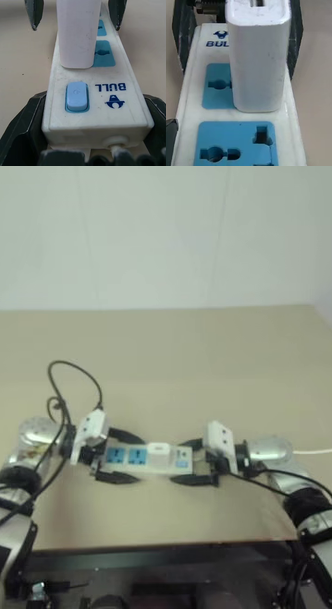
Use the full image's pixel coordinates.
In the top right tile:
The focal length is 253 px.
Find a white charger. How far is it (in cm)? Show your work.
Position in the image: (257, 39)
Opposite edges: (229, 44), (288, 44)
Apparent span = 288 − 229 = 59 px
Physical span ≈ 2.2 cm
Distance from the camera = focal length × physical span ÷ apparent span = 253 × 2.2 ÷ 59 = 9.4 cm
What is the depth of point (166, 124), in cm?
9.6
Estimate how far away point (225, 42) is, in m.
0.152
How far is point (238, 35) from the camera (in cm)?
8.9
